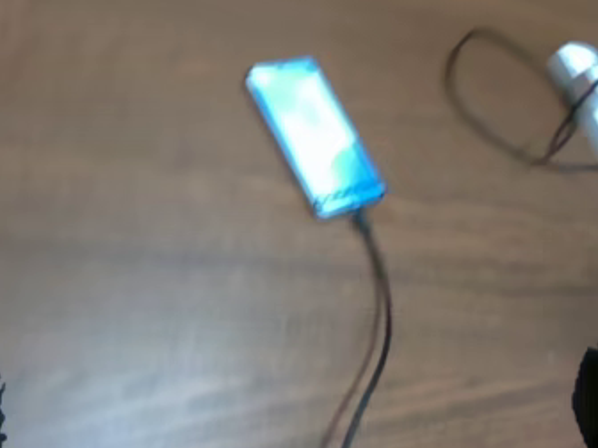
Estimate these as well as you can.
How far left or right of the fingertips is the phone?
right 1.1 inches

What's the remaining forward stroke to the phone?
16.7 inches

